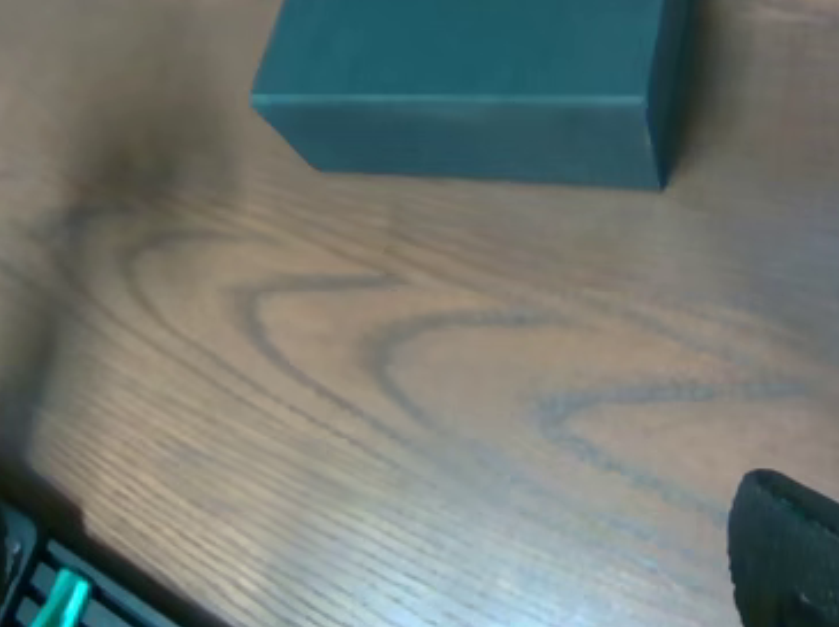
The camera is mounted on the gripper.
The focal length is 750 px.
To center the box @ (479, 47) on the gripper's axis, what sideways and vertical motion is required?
That's 5.4 centimetres right and 1.8 centimetres up.
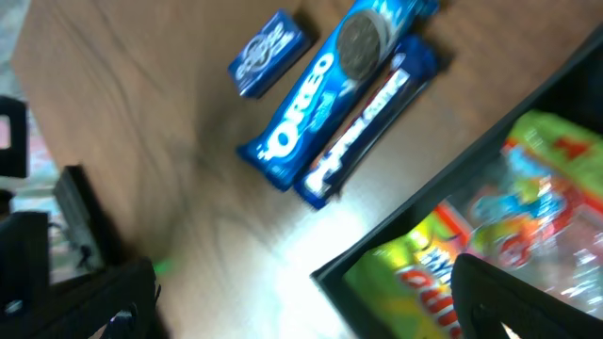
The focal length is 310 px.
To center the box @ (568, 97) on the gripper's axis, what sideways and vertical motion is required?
That's 15.2 centimetres right and 3.6 centimetres up.
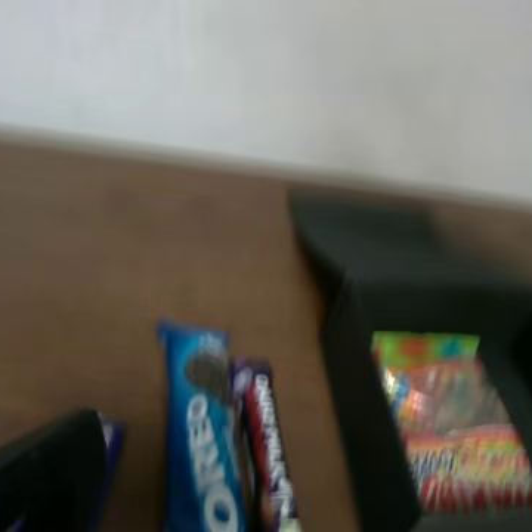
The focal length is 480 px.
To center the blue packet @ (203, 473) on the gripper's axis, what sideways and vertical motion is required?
That's 6.7 centimetres left and 15.6 centimetres down.
